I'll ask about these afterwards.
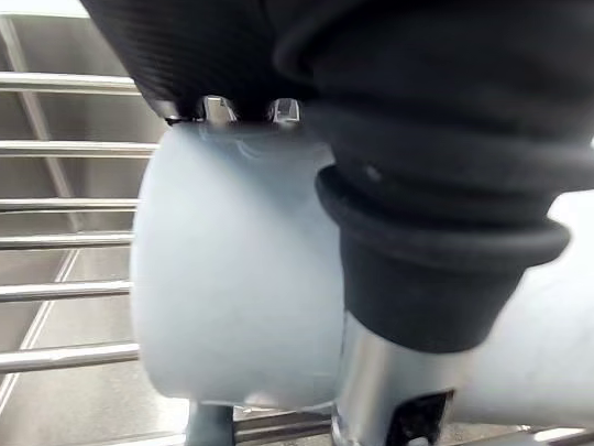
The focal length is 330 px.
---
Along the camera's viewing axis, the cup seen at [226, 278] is 3.3 in out.
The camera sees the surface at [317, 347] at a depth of 3.3 in.
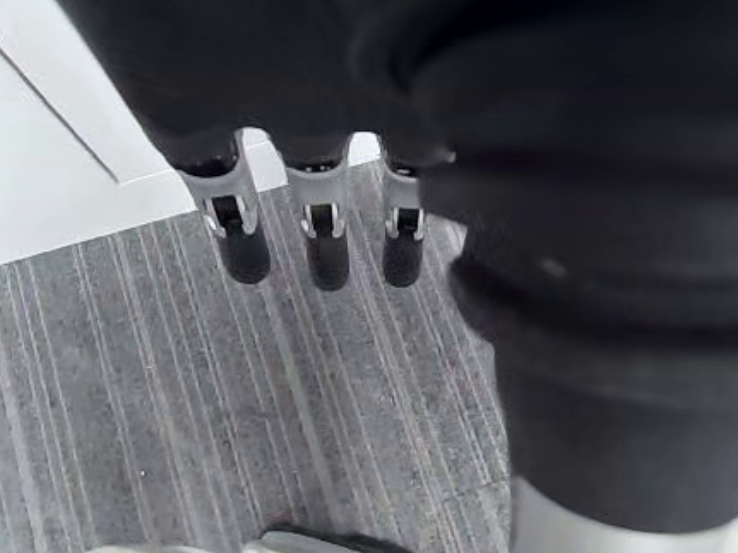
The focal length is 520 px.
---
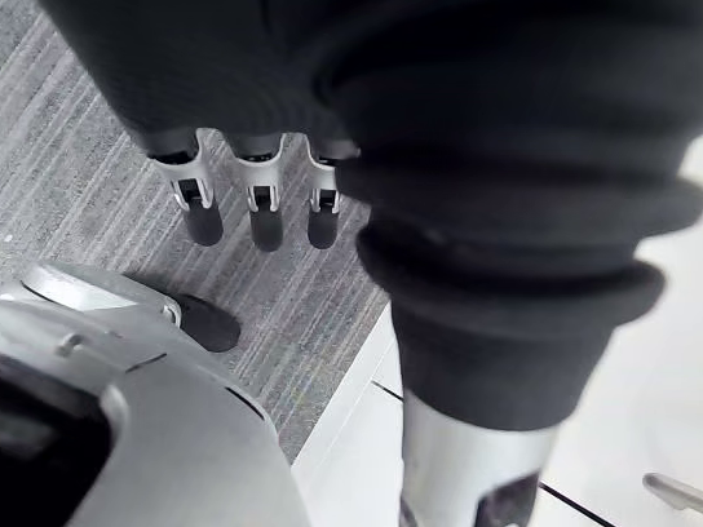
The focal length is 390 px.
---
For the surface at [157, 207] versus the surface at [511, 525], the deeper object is the surface at [157, 207].
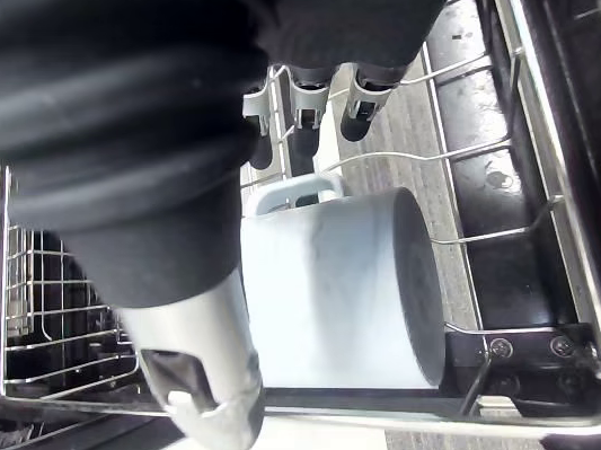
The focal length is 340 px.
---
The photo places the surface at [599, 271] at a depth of 3.8 in.
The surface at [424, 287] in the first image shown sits 2.4 in from the camera.
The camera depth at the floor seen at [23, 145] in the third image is 18.9 in.
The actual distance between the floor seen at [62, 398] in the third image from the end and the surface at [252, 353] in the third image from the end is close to 7.9 in.
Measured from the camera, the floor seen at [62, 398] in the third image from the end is 22.6 in away.
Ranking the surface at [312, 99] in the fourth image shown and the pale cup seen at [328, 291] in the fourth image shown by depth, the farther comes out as the surface at [312, 99] in the fourth image shown.
